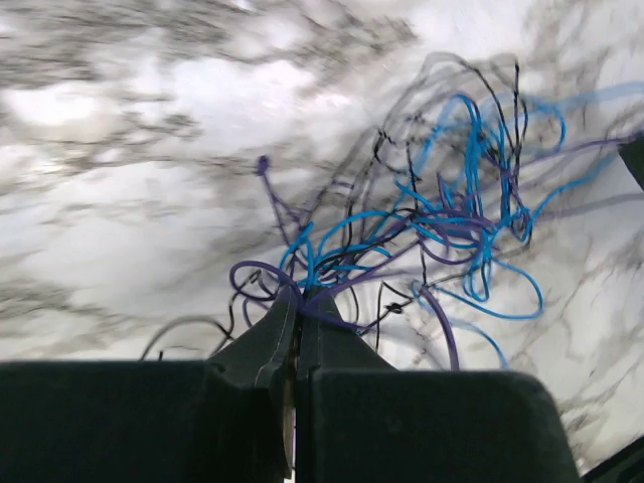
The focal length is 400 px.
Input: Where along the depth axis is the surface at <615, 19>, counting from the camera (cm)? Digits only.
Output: 25.2
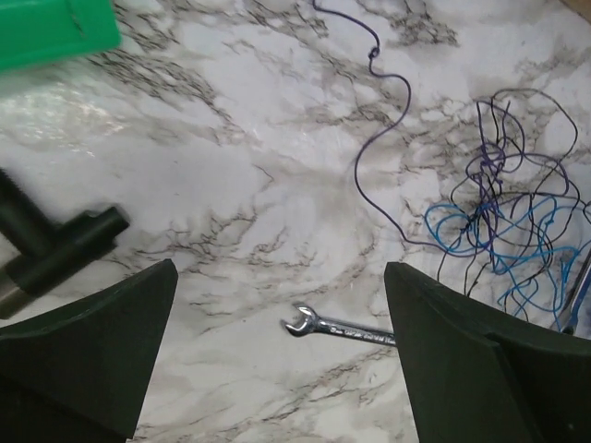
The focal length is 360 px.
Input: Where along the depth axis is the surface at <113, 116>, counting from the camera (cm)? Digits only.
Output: 19.6
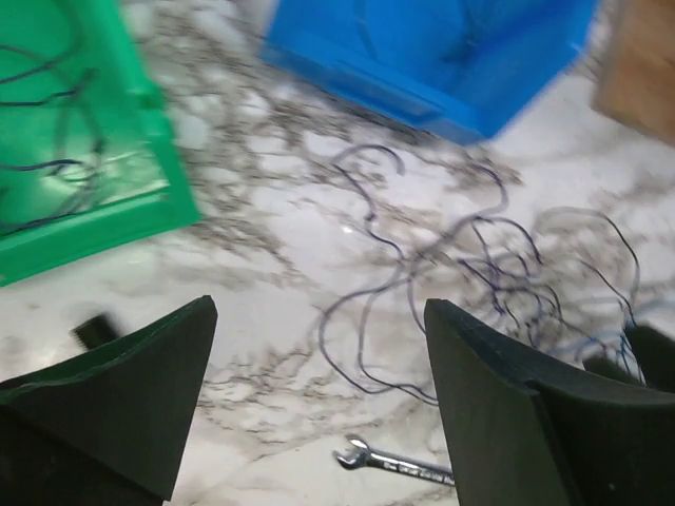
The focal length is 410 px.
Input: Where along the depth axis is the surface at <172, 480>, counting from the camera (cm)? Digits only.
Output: 10.9
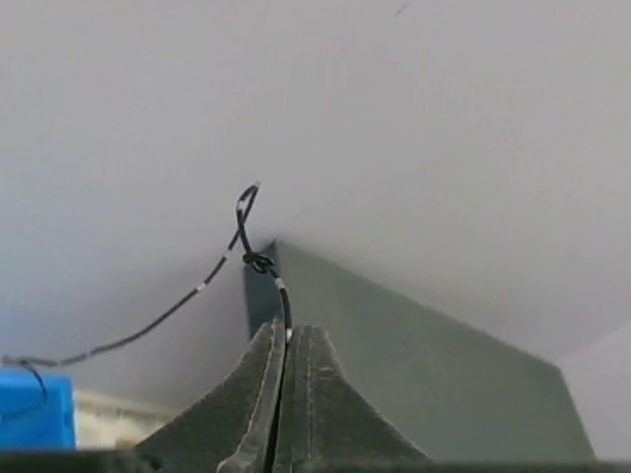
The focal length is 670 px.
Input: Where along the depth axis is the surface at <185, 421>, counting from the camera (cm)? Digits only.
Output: 8.8
